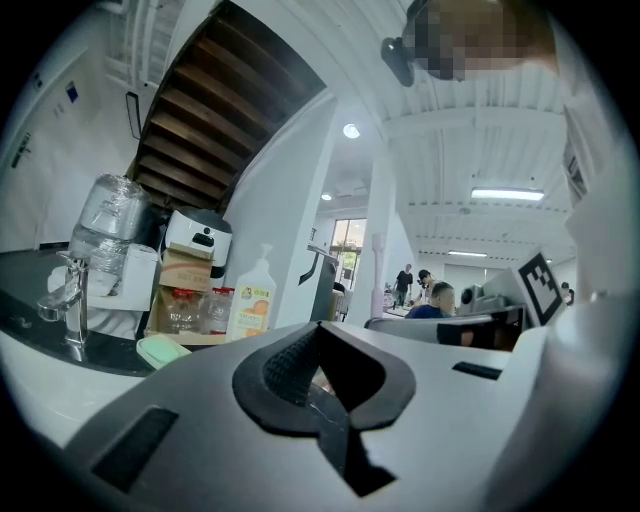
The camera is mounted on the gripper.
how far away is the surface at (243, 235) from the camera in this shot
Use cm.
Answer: 129.3 centimeters
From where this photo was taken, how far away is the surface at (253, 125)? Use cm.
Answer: 117.8 centimeters
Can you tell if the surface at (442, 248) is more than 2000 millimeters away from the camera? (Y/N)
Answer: Y
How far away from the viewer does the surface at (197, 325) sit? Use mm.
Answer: 666 millimeters
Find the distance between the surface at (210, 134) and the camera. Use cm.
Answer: 111.3 centimeters
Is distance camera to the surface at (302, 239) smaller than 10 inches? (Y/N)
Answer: N
